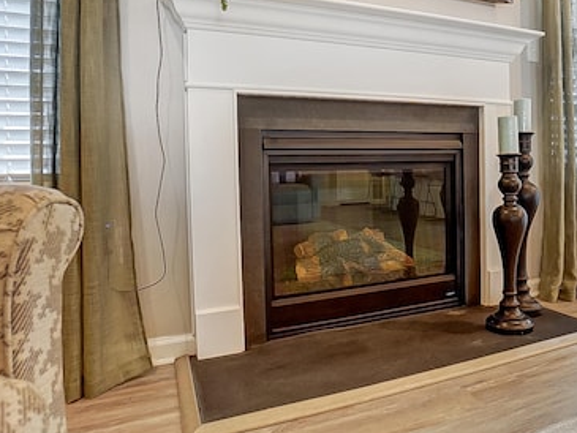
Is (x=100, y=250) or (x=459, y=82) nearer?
(x=100, y=250)

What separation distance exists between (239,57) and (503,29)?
1231 millimetres

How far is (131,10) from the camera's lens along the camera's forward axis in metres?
1.71

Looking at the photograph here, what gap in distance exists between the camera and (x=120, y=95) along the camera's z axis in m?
1.65

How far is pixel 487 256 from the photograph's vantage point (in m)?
2.12

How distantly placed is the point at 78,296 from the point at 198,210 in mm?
456

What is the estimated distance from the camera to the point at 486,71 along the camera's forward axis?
201 centimetres

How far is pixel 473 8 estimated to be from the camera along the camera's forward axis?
209cm

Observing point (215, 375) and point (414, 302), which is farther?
point (414, 302)

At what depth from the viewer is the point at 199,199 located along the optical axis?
171 cm

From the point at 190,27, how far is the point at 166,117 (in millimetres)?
350

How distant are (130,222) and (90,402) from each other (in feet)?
1.93

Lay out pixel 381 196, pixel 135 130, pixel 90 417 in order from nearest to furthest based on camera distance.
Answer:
pixel 90 417 < pixel 135 130 < pixel 381 196

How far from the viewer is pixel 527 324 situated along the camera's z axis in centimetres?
175

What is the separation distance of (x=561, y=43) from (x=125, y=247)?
7.45 feet

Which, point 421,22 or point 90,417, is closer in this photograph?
point 90,417

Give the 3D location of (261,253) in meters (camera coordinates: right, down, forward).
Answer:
(-0.09, 0.14, 1.82)

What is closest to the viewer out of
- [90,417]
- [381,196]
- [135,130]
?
[90,417]

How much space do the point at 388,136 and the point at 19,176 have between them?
1.40 m

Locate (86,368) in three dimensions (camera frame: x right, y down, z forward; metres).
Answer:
(-0.63, 0.48, 1.59)

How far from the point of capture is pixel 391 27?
180 centimetres

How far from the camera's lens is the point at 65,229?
0.75 m

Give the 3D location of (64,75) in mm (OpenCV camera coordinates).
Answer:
(-692, -454, 1513)
